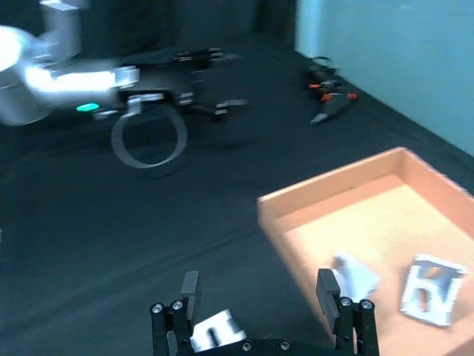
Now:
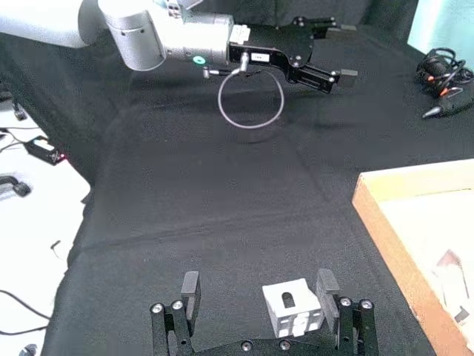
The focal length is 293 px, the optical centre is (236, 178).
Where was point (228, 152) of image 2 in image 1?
[137, 192]
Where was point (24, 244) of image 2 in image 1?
out of view
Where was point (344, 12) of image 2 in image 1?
[234, 22]
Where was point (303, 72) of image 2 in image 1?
[193, 108]
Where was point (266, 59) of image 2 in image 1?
[157, 98]
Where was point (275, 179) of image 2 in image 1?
[187, 213]
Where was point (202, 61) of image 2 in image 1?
[88, 107]
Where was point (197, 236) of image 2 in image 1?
[116, 294]
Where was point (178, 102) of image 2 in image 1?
[77, 144]
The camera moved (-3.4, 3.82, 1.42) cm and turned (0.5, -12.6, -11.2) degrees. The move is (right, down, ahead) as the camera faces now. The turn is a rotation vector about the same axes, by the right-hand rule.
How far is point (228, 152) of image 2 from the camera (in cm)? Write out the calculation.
Match in image 1: (137, 192)
Lens distortion: small
Corrected for the turn = (137, 192) rotated by (-0.5, 12.6, 11.2) degrees = (203, 181)
Disparity in y = 181 − 152 = 29 px
Pixels from centre = 181 − 178 = 3 px
Depth = (focal length × move down − pixels from centre × move ahead) ÷ disparity = (293 × 3.82 − 3 × 1.42) ÷ 29 = (1119.26 − 4.26) ÷ 29 = 1115 ÷ 29 = 38.4 cm
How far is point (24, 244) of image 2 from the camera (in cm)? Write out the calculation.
Match in image 1: out of view, so can't triangulate
Depth ≈ 119.5 cm
